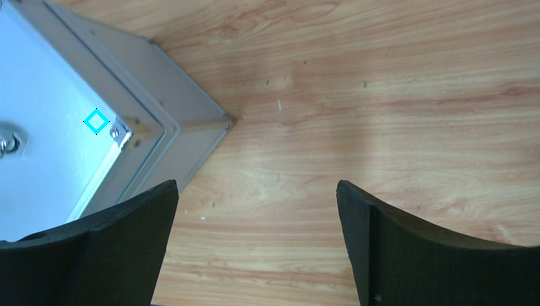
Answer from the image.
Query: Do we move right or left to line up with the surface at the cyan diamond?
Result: My answer: left.
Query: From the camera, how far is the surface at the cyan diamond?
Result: 18.1cm, roughly.
